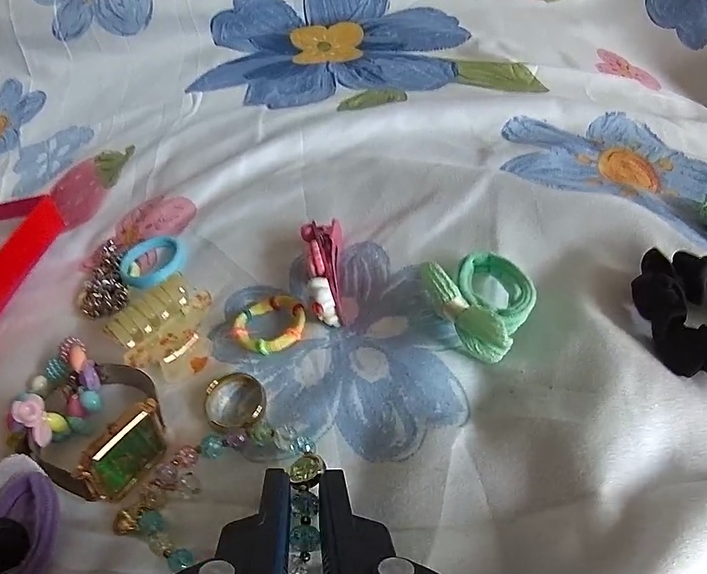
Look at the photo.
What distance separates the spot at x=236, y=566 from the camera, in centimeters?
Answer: Roughly 7.1 cm.
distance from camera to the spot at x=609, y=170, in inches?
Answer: About 9.4 in from the camera.
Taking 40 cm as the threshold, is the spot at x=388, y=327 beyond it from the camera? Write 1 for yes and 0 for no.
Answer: 0
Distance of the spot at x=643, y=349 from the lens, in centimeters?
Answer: Estimated at 14.2 cm.
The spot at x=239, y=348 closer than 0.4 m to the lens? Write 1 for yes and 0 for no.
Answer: 1
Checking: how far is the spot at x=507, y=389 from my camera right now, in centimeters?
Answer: Looks like 14.3 cm.
